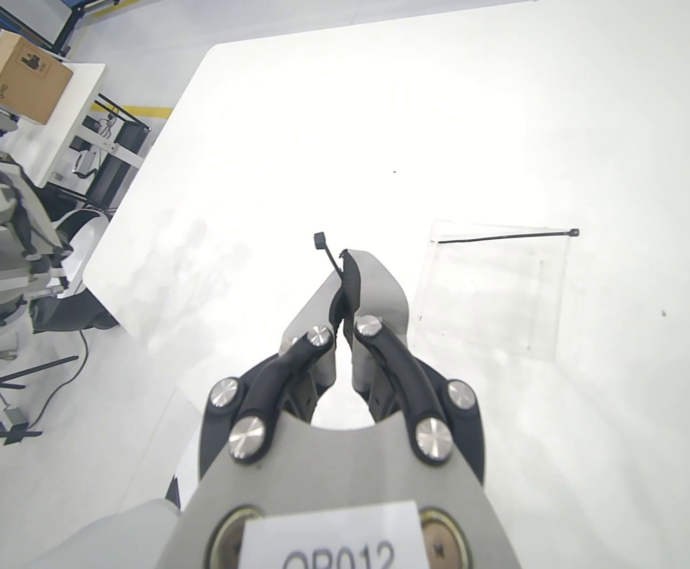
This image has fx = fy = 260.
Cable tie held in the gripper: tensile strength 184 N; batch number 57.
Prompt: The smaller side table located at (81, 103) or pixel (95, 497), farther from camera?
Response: pixel (95, 497)

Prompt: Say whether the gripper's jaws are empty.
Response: No, they are holding a thin black strip with a small square head.

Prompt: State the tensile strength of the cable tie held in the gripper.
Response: 184 N

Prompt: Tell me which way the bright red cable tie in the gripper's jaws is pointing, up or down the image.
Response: It points up, but it's black, not red.

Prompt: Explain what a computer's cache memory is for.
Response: Cache memory keeps frequently used data close to the processor so it can be reached faster.

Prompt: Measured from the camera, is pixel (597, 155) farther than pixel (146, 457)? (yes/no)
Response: no

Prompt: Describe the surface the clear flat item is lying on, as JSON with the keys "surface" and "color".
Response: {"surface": "table", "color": "white"}

